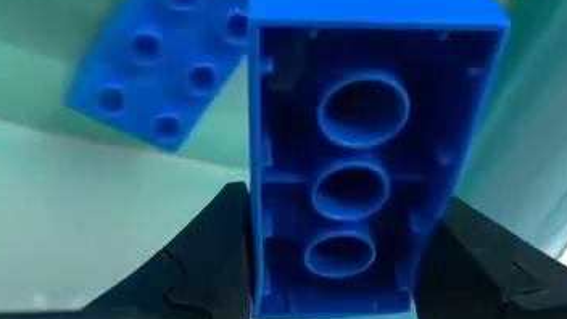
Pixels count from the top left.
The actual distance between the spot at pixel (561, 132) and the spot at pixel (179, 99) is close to 116 millimetres.
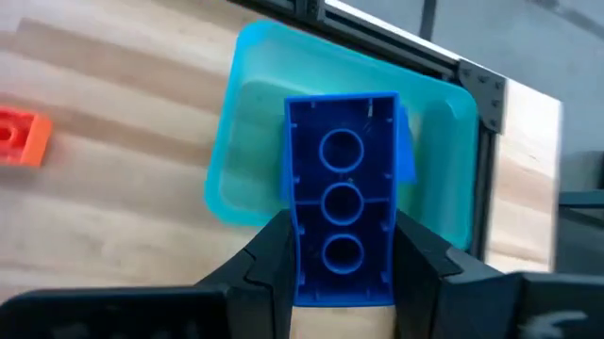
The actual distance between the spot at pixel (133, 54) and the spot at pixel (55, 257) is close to 155 millimetres.
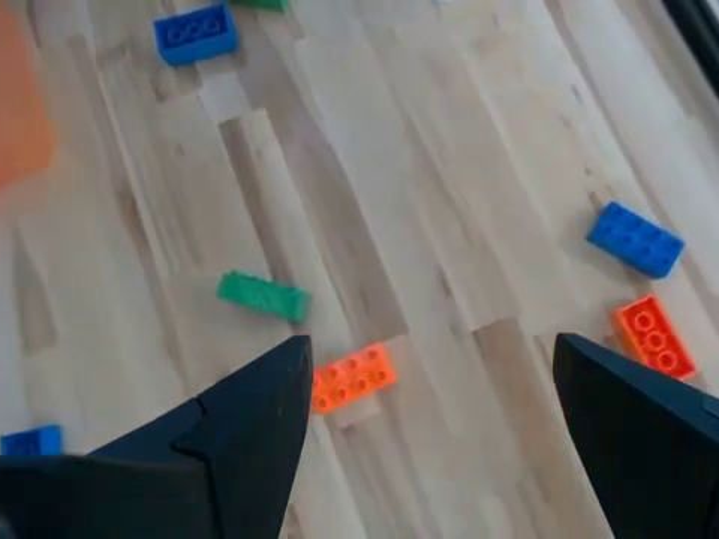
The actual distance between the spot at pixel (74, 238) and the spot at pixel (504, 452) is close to 398 millimetres.
